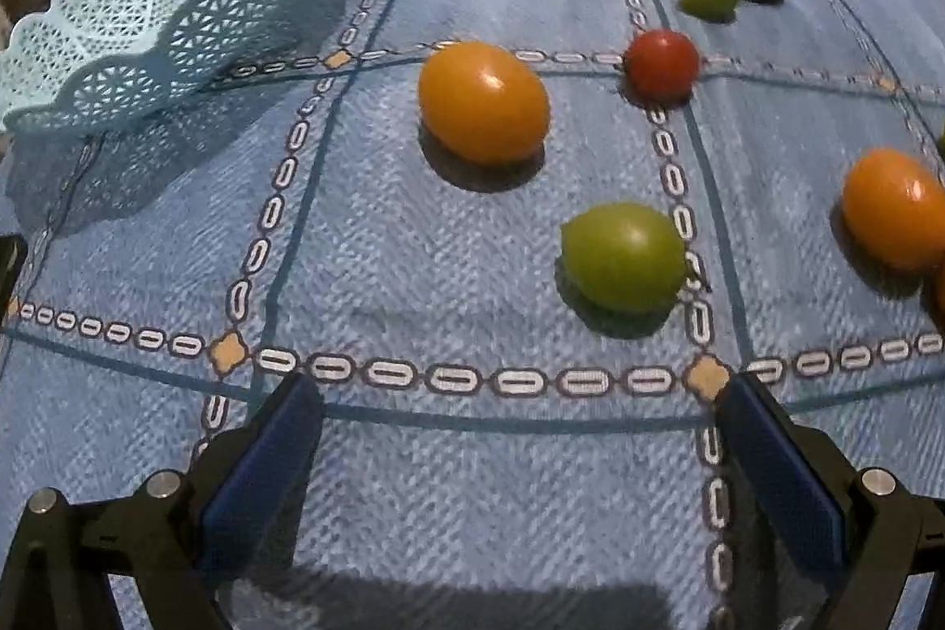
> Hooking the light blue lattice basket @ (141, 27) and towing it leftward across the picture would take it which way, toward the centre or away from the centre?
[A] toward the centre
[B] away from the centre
B
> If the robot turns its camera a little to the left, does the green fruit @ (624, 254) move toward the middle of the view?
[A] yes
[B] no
B
